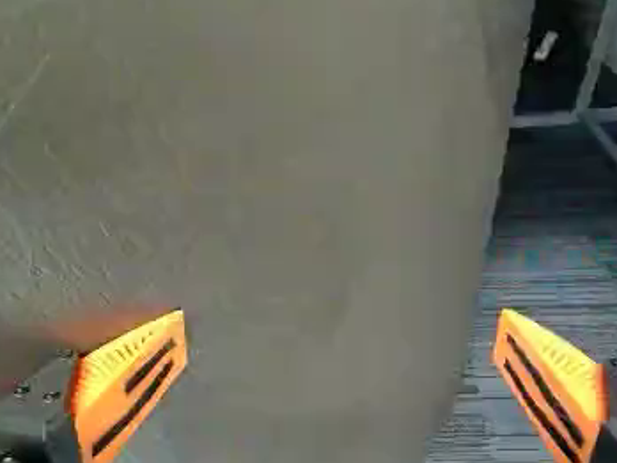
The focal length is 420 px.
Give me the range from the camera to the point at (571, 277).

It's 124 cm away.

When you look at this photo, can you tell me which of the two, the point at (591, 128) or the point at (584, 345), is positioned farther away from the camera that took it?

Probably the point at (591, 128).

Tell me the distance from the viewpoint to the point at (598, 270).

Its depth is about 124 cm.

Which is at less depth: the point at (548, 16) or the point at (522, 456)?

Looks like the point at (522, 456).

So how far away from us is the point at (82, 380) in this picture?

I'd say 13 cm.

